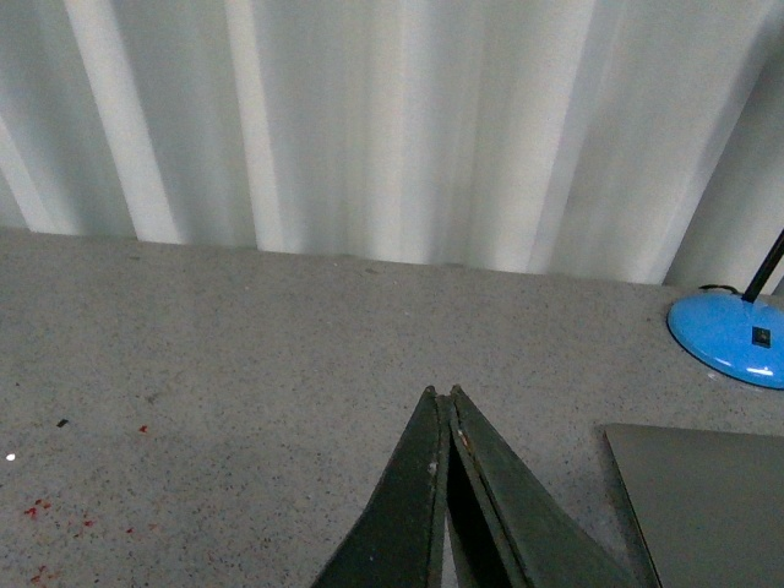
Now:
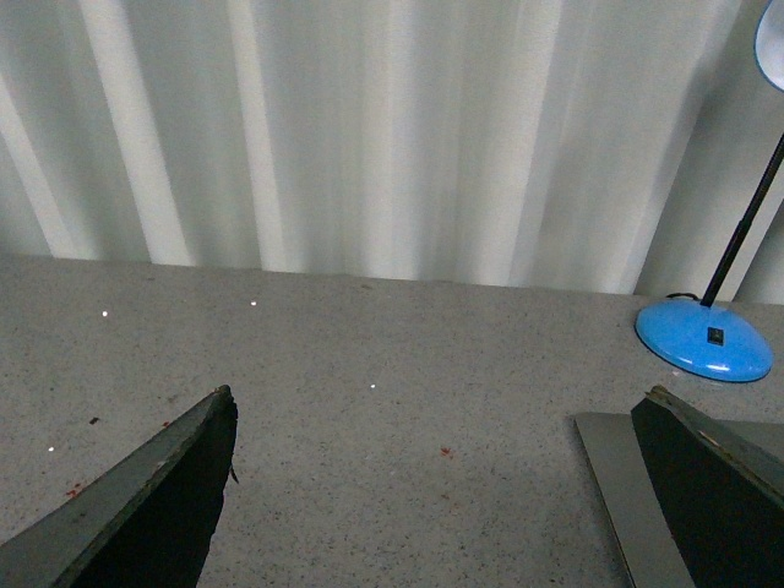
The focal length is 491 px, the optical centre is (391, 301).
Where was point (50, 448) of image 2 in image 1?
[10, 456]
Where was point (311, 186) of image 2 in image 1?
[312, 158]
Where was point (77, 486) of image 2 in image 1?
[38, 503]
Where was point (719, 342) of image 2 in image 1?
[766, 344]
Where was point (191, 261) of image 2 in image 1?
[180, 238]
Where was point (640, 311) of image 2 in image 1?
[672, 305]
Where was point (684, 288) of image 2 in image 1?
[720, 279]
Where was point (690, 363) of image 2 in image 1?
[729, 365]
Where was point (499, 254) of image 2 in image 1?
[518, 237]
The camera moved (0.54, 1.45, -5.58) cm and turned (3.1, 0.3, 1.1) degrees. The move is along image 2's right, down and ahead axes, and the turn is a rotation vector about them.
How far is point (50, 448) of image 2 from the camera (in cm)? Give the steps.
In image 1: (10, 456)
Lens distortion: small
With the camera's turn undone = (10, 456) rotated by (-3.1, -0.3, -1.1) degrees = (2, 494)
Shift in x = 2 - 50 = -48 px
Pixels from centre = 2 - 391 = -389 px
Depth = (focal length · move right - pixels from centre · move ahead) / shift = (491 · 0.54 - (-389) · (-5.58)) / (-48) = (265.14 - 2170.62) / (-48) = -1905.48 / (-48) = 39.7 cm
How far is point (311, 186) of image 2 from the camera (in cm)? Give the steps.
In image 1: (312, 158)
Lens distortion: small
With the camera's turn undone = (312, 158) rotated by (-3.1, -0.3, -1.1) degrees = (308, 188)
Shift in x = 308 - 311 = -3 px, too small to triangulate
Depth ≈ 61.2 cm
